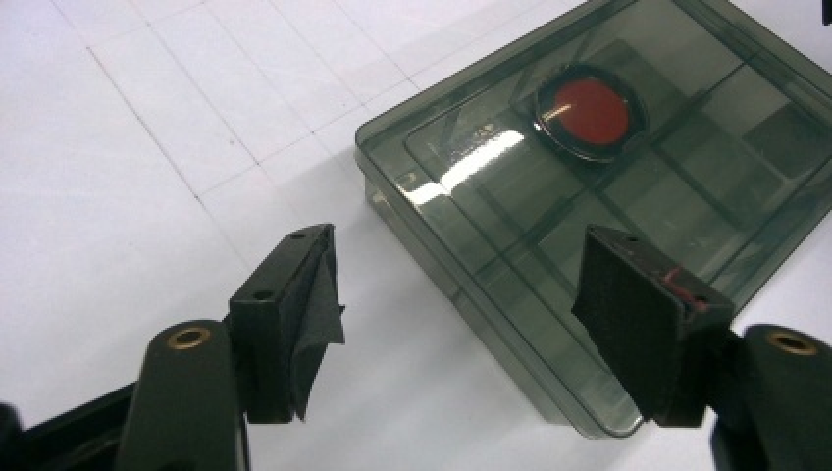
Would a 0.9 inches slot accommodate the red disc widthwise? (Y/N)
N
